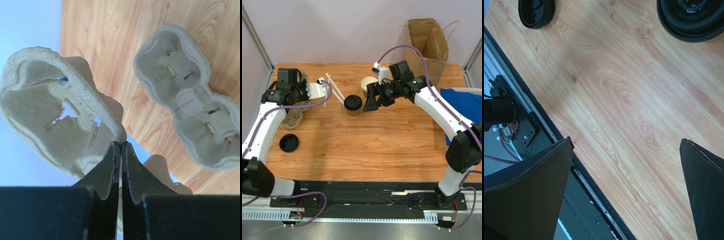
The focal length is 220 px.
L/R of the black lid at pixel [701, 15] w.r.t. gripper:
right
fingers to the black lid at pixel [701, 15] forward along the gripper's axis:
13 centimetres
